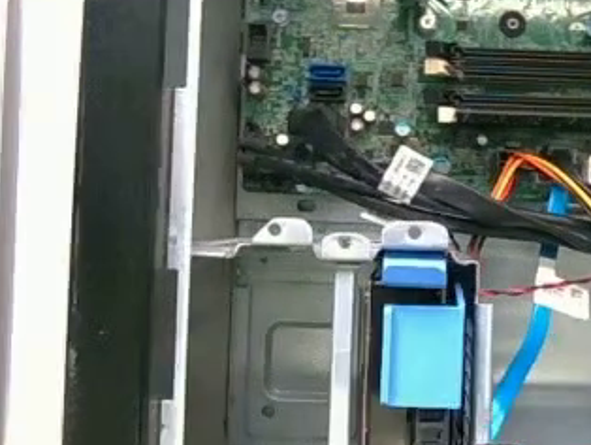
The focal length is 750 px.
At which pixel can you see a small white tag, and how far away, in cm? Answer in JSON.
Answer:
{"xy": [405, 176], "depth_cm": 26.2}

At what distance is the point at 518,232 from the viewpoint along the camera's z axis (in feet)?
0.878

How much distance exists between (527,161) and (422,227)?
0.396 feet

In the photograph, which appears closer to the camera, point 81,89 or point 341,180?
point 81,89

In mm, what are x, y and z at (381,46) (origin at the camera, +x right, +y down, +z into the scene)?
(38, -79, 332)

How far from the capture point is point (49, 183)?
374mm

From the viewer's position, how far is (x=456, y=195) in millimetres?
262

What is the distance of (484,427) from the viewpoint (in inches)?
7.88

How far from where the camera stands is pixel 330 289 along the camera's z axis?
0.350m

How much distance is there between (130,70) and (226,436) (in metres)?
0.212

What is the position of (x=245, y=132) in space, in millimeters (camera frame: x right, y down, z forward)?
(-21, -39, 335)

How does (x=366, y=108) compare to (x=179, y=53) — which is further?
(x=366, y=108)

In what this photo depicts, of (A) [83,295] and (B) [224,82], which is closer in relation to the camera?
(A) [83,295]

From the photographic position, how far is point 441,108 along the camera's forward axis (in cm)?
30.6

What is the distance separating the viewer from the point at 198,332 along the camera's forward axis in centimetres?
29.7

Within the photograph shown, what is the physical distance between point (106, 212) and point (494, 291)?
5.95 inches

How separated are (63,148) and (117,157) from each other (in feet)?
0.660

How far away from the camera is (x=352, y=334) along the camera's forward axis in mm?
199
